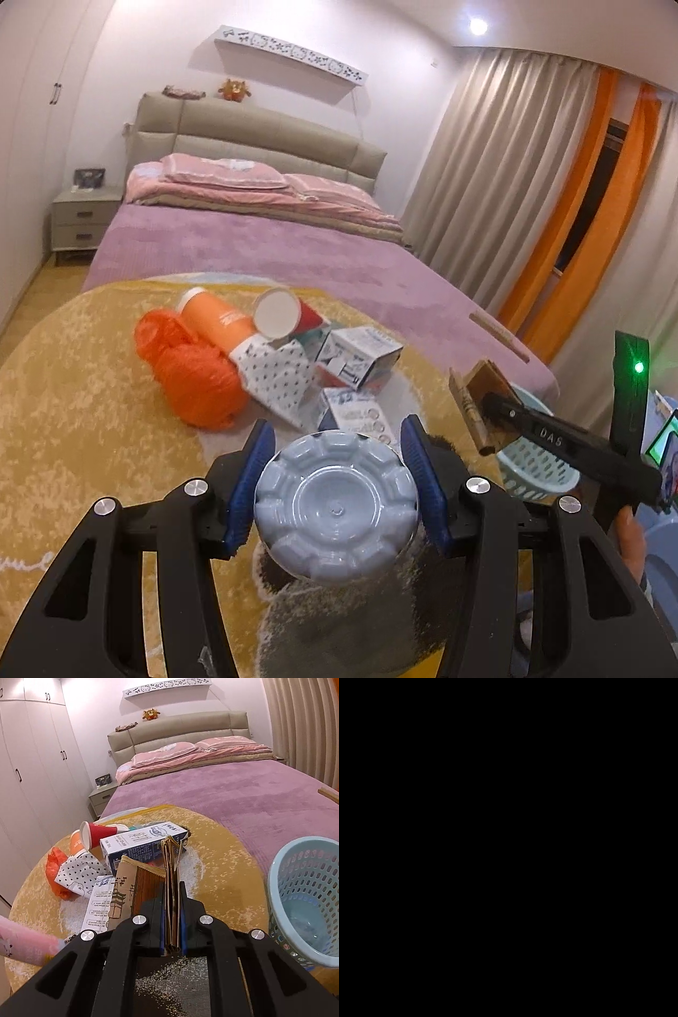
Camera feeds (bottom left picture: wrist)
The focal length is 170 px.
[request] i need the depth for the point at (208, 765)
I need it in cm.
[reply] 141.3cm.
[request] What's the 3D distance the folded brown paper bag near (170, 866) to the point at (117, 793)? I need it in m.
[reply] 1.336m.
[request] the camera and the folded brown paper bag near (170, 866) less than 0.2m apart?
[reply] Yes.
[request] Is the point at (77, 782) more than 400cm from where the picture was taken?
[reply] No.
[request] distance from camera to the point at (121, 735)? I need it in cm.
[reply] 164.4cm.
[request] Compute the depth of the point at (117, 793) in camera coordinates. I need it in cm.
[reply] 129.3cm.
